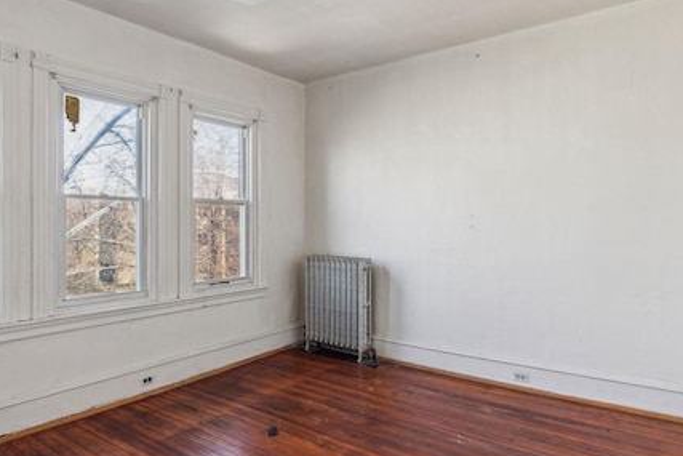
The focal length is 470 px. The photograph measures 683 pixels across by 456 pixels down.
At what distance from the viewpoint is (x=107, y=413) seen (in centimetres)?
313

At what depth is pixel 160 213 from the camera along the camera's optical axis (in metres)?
3.60

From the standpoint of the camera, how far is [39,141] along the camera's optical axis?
9.37 ft

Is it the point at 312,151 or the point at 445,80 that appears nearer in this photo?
the point at 445,80

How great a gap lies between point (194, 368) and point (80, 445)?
1.25 m

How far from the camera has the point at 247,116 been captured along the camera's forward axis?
4377 millimetres

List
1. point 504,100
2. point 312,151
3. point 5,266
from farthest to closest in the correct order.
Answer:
point 312,151, point 504,100, point 5,266

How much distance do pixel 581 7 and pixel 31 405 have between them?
4501 millimetres

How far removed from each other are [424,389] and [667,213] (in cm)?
207

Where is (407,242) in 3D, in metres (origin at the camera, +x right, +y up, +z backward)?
(0.58, -0.13, -4.37)

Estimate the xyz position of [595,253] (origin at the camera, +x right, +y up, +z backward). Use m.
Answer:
(1.79, -0.18, -3.52)

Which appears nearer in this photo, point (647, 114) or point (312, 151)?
point (647, 114)

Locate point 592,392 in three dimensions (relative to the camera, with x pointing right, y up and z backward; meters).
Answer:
(1.76, -1.17, -3.53)

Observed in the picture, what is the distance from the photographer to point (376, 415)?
325 centimetres

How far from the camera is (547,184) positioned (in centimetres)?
369

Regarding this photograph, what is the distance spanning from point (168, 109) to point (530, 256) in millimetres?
3066

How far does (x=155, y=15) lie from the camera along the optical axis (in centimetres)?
325

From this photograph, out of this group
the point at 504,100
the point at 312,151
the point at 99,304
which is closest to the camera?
the point at 99,304

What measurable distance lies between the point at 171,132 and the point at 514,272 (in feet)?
9.66

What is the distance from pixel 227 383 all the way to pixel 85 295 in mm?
1333

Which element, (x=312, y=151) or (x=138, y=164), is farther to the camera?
(x=312, y=151)

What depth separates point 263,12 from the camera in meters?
3.25

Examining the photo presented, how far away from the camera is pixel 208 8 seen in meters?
3.17
